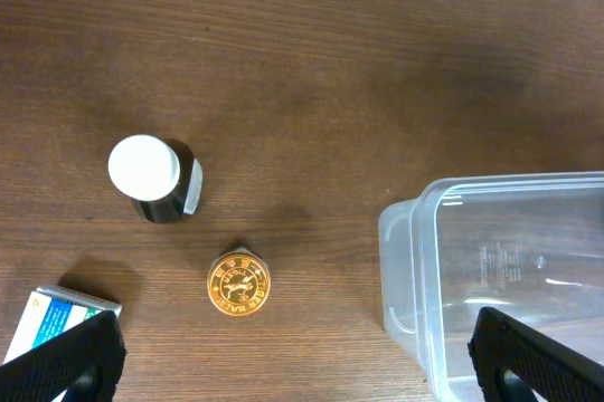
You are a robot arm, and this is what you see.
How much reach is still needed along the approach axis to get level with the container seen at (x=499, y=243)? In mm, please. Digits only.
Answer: 199
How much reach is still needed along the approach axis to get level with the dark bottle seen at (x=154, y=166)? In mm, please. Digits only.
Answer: 88
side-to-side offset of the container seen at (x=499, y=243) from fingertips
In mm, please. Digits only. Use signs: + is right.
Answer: 175
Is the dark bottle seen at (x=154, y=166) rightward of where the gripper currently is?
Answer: no
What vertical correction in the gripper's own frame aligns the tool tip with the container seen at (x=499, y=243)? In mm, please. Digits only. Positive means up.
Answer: -101
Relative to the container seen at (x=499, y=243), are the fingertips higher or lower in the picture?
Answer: lower
